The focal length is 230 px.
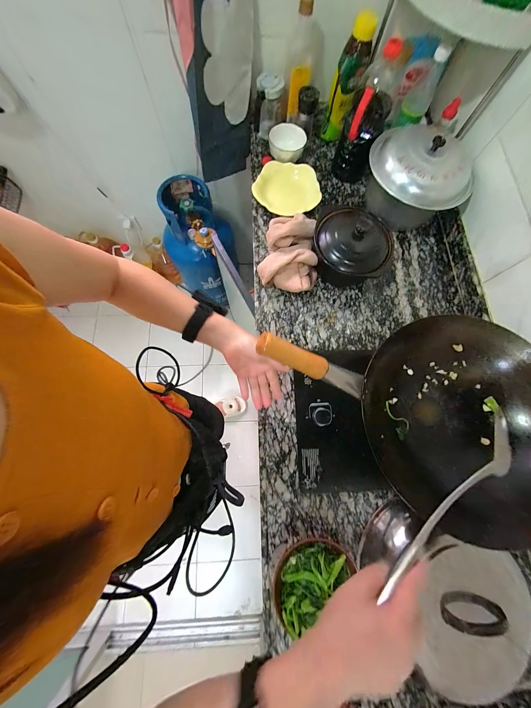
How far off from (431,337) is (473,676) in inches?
21.55

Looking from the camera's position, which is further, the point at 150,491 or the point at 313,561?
the point at 313,561

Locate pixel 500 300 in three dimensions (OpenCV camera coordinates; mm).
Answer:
(571, -129, 561)

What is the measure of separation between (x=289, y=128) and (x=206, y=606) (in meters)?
2.003

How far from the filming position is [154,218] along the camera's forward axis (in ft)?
3.889

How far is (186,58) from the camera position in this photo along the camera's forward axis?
1.978 feet

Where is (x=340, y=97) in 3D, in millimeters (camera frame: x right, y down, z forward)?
(219, -745, 673)

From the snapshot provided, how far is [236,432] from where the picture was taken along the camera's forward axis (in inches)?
51.98

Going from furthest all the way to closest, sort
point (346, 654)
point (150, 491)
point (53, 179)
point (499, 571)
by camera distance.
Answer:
point (53, 179), point (499, 571), point (150, 491), point (346, 654)

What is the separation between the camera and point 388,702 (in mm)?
429

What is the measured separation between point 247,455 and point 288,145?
1.363 m

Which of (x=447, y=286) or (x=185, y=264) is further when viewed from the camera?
(x=185, y=264)

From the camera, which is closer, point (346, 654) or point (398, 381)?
point (346, 654)

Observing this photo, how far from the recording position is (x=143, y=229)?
49.72 inches

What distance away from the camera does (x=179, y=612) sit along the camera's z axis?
3.729 feet

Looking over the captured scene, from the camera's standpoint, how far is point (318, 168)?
2.556 feet

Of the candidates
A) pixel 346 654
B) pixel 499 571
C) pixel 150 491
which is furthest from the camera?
pixel 499 571

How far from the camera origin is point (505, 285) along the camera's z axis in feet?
1.802

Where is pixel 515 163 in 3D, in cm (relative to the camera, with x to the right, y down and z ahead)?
(59.2, -45.2, 54.8)

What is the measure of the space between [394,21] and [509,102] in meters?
0.368

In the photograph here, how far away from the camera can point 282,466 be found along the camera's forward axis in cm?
52.5

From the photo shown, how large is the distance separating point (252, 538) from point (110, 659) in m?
0.761

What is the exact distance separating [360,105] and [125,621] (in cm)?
220.9
